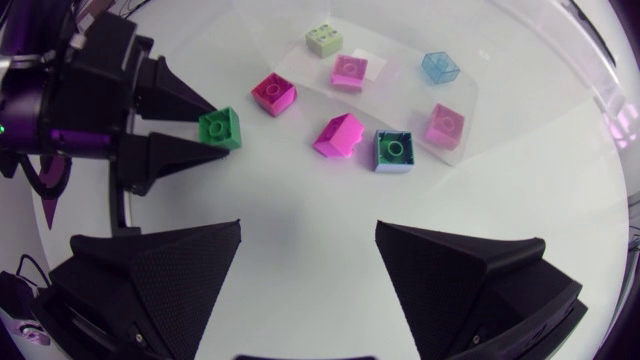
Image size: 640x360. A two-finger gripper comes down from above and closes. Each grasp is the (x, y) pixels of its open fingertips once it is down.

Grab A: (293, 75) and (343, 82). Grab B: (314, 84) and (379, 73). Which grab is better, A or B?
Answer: B

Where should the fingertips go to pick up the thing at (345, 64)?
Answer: [[324, 75], [374, 84]]

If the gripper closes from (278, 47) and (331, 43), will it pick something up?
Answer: No

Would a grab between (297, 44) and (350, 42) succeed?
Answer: Yes

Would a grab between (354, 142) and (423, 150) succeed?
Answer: No

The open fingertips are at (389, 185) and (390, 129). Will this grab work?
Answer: Yes

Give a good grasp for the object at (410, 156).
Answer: [[390, 120], [390, 196]]

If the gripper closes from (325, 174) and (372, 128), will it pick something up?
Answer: No

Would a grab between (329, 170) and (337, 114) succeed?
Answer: Yes

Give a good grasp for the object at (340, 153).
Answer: [[305, 174], [369, 113]]

